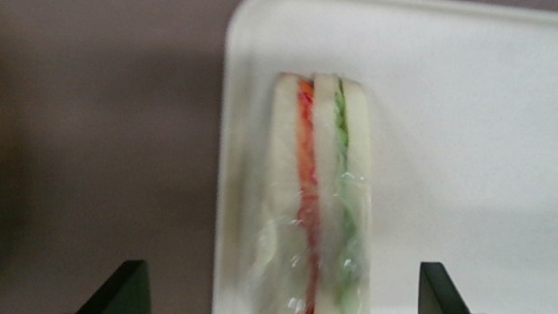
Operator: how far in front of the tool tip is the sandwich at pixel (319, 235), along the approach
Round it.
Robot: 4 centimeters
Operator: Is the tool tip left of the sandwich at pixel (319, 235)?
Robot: Yes
